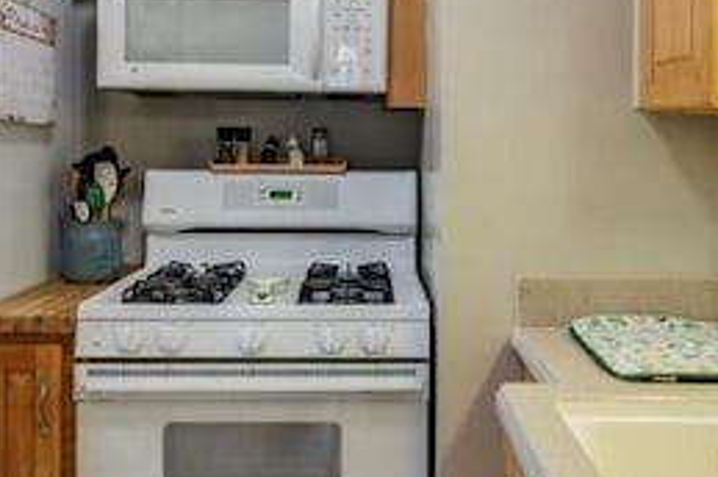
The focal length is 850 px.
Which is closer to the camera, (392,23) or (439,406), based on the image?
(439,406)

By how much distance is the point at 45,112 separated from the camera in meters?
2.18

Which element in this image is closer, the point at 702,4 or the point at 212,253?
the point at 702,4

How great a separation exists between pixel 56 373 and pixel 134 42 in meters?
0.81

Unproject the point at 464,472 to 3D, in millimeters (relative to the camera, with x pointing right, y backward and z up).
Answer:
(224, -1843, -481)

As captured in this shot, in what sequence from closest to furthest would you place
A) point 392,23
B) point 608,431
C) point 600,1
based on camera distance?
point 608,431
point 600,1
point 392,23

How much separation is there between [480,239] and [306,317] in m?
0.41

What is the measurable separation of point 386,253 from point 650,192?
84cm

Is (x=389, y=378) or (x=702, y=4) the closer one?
(x=702, y=4)

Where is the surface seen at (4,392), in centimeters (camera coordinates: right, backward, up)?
(-76, -192, -32)

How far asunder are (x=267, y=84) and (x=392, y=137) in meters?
0.55

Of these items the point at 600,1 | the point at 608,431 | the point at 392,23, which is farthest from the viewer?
the point at 392,23

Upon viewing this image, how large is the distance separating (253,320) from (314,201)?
1.91ft

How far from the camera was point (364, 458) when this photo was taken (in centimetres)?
190

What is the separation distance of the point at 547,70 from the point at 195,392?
3.29ft

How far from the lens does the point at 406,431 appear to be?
1891 mm

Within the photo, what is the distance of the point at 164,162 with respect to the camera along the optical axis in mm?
2576

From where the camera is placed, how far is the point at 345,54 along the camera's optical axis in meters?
2.09

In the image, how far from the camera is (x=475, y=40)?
170 cm

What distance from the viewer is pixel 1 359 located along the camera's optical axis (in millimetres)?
1906

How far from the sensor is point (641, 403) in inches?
50.4

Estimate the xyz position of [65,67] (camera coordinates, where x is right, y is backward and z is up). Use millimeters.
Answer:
(-823, -2373, 485)

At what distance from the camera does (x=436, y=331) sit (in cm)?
181
